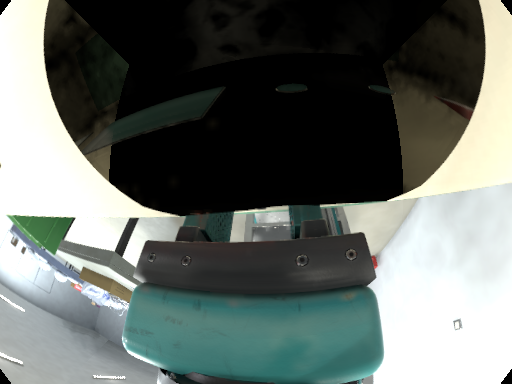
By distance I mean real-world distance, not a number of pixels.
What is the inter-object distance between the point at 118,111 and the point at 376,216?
1862 millimetres

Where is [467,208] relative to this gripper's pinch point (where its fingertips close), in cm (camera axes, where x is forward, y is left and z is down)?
(54.3, -143.3, 11.9)

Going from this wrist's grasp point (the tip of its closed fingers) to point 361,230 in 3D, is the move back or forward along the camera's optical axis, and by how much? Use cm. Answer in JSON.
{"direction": "forward", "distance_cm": 151.5}

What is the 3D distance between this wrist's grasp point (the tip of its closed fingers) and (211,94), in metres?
0.078

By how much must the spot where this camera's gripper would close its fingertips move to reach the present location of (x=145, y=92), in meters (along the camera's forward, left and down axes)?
(0.005, 0.104, -0.085)

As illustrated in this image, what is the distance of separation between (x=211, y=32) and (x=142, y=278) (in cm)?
16.5

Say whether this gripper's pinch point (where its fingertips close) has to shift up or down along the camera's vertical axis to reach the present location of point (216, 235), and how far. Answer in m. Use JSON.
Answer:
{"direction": "down", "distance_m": 0.031}

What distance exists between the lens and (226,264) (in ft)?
0.206

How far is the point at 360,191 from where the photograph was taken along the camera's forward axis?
2.0 centimetres

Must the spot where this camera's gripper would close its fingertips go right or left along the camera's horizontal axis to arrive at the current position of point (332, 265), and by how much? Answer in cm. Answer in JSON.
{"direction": "right", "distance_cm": 2.4}

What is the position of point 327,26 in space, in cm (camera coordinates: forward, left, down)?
(9.6, -5.5, -12.7)

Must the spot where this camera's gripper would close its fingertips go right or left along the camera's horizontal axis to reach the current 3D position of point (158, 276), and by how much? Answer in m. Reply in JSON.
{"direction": "left", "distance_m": 0.040}

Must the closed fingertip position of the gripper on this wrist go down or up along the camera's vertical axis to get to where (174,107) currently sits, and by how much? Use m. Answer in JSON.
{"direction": "up", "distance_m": 0.023}

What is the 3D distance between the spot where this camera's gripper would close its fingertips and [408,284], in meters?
2.213

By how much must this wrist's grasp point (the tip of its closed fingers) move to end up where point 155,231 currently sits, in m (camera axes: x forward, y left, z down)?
(1.695, 1.106, 0.442)

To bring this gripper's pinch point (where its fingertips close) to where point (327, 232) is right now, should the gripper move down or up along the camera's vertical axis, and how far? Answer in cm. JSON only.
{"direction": "down", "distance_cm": 2.4}

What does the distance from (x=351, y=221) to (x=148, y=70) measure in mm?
1752

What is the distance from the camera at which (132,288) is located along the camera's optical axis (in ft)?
2.992

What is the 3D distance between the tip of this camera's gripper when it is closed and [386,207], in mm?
1718

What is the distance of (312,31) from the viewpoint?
10.1 cm
